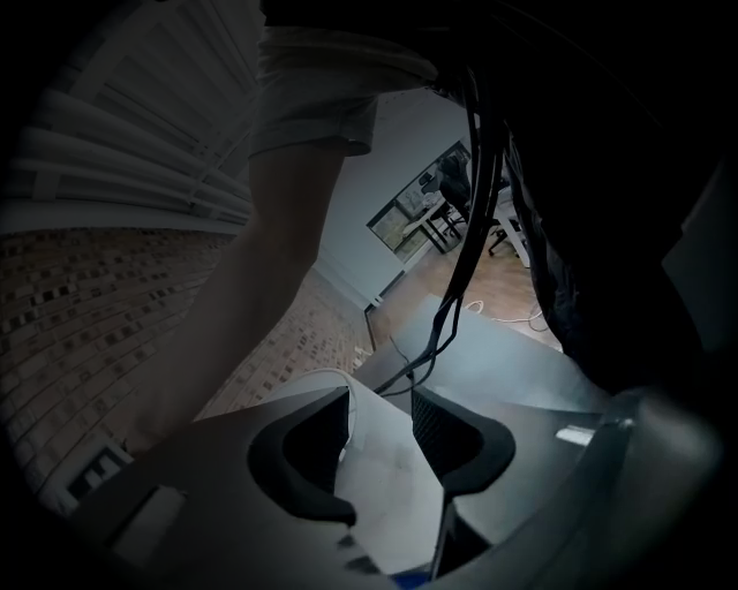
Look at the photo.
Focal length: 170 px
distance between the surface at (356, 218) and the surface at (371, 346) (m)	2.44
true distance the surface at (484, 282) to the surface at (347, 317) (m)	1.87
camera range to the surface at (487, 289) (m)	1.53
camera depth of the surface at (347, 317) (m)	2.60
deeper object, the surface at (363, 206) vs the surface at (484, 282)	surface at (363, 206)
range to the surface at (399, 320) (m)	2.45
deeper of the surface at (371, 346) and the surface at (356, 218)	surface at (356, 218)
